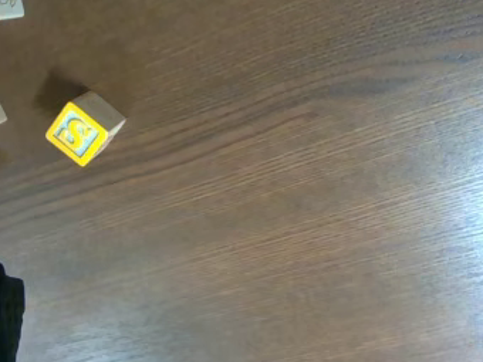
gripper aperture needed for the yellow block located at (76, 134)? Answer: 3.1 centimeters
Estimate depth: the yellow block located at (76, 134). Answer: 27.9 centimeters
